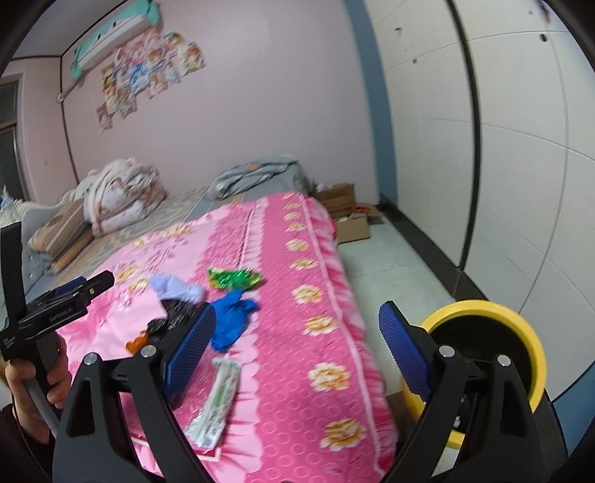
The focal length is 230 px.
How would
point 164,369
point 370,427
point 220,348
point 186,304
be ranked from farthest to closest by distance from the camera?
point 186,304 → point 220,348 → point 370,427 → point 164,369

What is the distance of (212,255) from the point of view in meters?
0.58

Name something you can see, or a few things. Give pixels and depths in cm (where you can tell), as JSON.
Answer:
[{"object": "yellow bin", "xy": [483, 312], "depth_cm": 30.3}, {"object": "packet", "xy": [219, 401], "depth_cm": 20.3}, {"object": "white panelled wall", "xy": [501, 148]}]

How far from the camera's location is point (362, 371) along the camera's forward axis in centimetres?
25.9

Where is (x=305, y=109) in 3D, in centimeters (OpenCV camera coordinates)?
(4.8, -98.7, 151.6)

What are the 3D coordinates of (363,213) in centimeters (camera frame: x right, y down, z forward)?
(46.6, -20.0, 160.4)

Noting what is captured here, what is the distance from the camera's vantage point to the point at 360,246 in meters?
1.53

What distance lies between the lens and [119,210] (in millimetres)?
1262

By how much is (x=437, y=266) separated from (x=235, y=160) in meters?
1.60

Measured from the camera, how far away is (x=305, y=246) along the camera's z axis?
1.791ft

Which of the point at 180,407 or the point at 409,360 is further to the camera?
the point at 180,407

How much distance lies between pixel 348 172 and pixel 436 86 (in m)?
1.12

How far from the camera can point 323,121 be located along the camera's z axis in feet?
5.13

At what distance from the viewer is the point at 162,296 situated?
0.39m

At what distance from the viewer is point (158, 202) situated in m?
1.65

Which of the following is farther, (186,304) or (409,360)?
(186,304)

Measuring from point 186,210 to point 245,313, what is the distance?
3.749 feet

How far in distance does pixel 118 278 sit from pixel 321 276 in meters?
0.64
